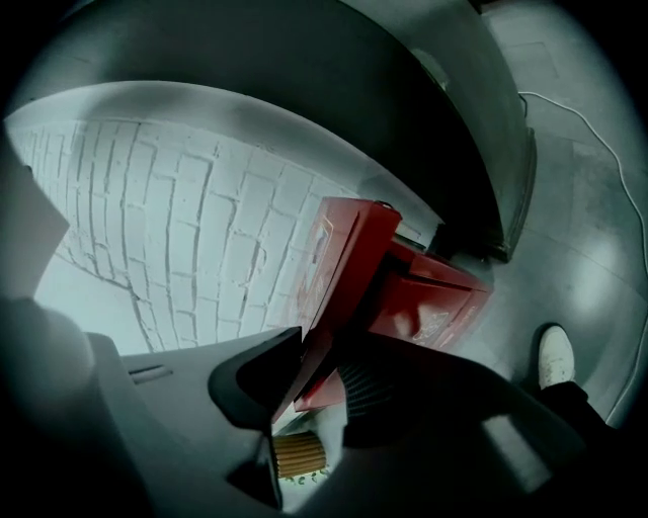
Prompt: Would you say point <297, 228> or point <269, 122> is farther from the camera?
Response: Probably point <297, 228>.

Prompt: Estimate the distance between the camera and point <213, 333>. Answer in inches.
Response: Depth: 14.3 in.

Prompt: Looking at this photo, what's the depth of point <379, 148>? Answer in inches.
Response: Looks like 9.4 in.

Prompt: closest to cam between point <394, 186> and point <294, 176>?
Response: Pretty sure it's point <294, 176>.

Prompt: If I'm looking through this camera, how far away is point <343, 162>? Answer in inches.
Response: The depth is 10.6 in.

Prompt: How far do you reckon point <343, 162> is from point <294, 176>? Answer in inches.
Response: Estimated: 4.0 in.

